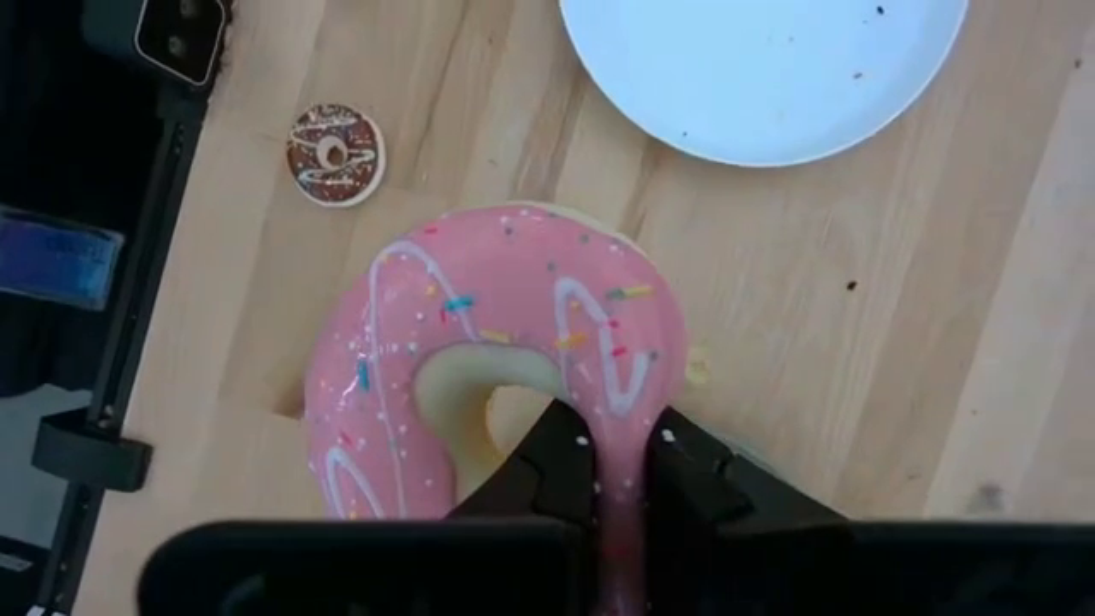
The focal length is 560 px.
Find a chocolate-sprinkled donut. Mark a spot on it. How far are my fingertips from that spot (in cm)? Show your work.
Where the fingertips would meet: at (604, 405), depth ≈ 10.9 cm
Chocolate-sprinkled donut: at (336, 142), depth ≈ 26.6 cm
Forward = object depth − fingertip depth = 26.6 − 10.9 = 15.7 cm
Right of the fingertips ≈ -11.3 cm
Down from the fingertips ≈ -9.9 cm
Total distance = √(forward² + right² + down²) = √(15.7² + (-11.3)² + (-9.9)²) = 21.7 cm
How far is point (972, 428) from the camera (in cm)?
28.8
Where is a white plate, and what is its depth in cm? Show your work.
Location: (762, 82)
Opposite edges: (597, 82), (928, 82)
Size in pixels = 928 − 597 = 331 px
Real size ≈ 16.0 cm
Depth = focal length × real size ÷ size in pixels = 560 × 16.0 ÷ 331 = 27.1 cm
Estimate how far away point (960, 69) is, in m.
0.28
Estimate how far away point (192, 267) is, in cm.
28.6
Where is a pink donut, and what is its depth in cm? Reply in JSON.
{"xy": [503, 281], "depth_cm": 9.3}
